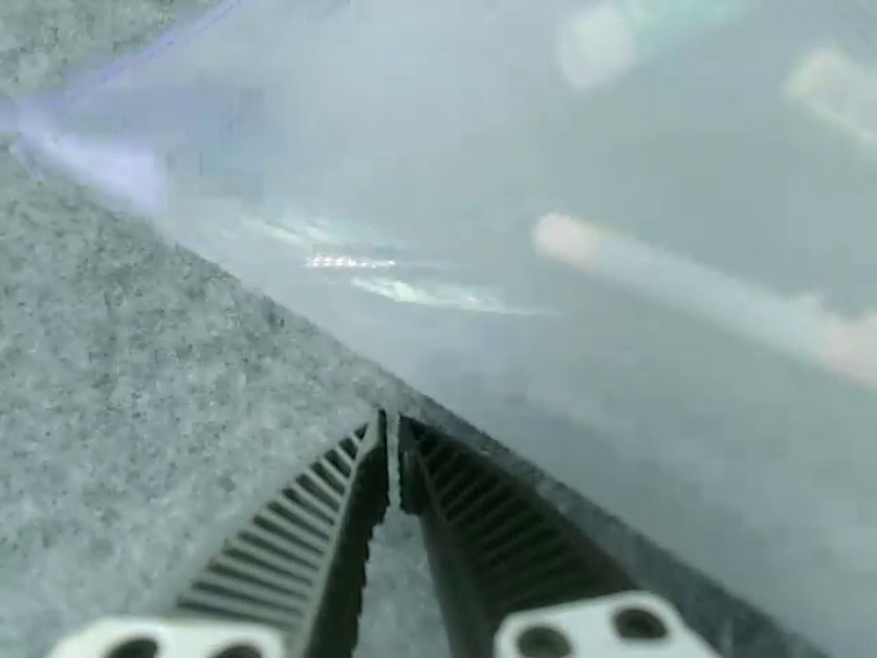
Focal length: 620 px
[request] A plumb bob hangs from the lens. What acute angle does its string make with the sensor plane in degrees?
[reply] 74°
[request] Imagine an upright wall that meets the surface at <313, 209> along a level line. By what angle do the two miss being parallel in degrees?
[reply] 90°
